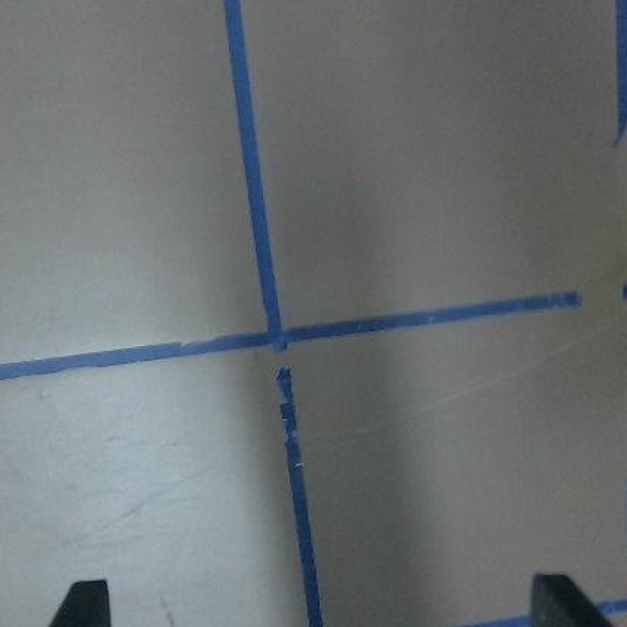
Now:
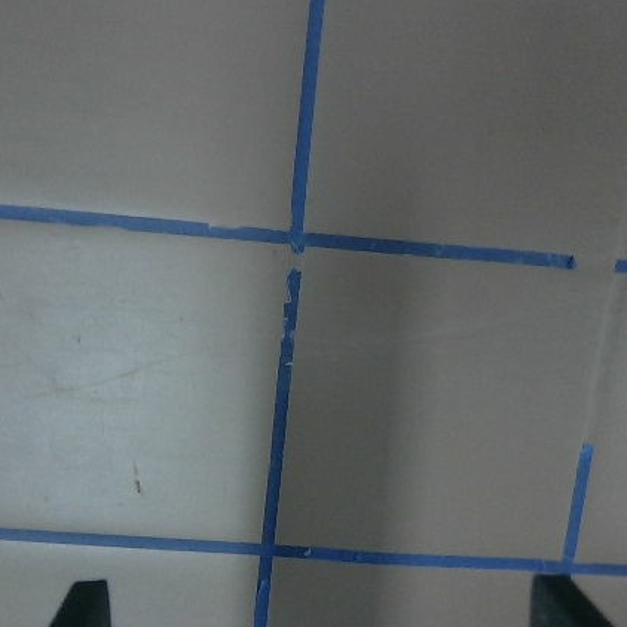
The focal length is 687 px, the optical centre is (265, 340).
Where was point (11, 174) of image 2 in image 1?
out of view
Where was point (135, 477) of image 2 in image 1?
[165, 611]
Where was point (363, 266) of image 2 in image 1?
[354, 349]
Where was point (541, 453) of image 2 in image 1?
[584, 497]
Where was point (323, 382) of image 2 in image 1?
[338, 475]
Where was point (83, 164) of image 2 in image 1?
[35, 309]
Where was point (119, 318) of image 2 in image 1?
[110, 458]
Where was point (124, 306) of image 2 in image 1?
[112, 445]
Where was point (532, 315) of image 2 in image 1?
[546, 359]
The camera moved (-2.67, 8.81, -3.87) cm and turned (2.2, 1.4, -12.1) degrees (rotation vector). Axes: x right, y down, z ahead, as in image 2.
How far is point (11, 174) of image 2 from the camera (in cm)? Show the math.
Same point in image 1: out of view, so can't triangulate
Estimated depth ≈ 47.8 cm
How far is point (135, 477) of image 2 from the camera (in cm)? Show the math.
Same point in image 1: (165, 611)
Lens distortion: small
With the camera's turn undone = (165, 611) rotated by (-2.2, -1.4, 12.1) degrees = (88, 614)
Disparity in y = 614 - 477 = 137 px
Pixels from centre = 614 - 340 = 274 px
Depth = (focal length * move down - pixels from centre * move ahead) / disparity = (687 * 8.81 - 274 * (-3.87)) / 137 = (6052.47 - (-1060.38)) / 137 = 7112.85 / 137 = 51.9 cm
